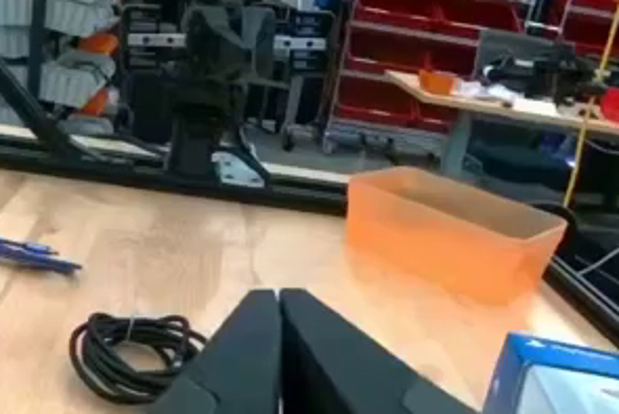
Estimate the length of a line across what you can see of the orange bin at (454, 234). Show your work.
Real span ≈ 18.8 cm
Opposite edges: (348, 200), (545, 268)
Apparent span = √((545 - 348)² + (268 - 200)²) = 208 px
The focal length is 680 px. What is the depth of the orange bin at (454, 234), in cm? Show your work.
Depth = focal length · real span / apparent span = 680 · 18.8 / 208 = 61.5 cm
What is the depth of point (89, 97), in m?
2.816
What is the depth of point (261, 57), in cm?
57.6
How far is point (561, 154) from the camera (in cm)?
334.1
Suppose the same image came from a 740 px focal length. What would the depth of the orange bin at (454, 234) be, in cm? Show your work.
Depth = focal length · real span / apparent span = 740 · 18.8 / 208 = 66.9 cm
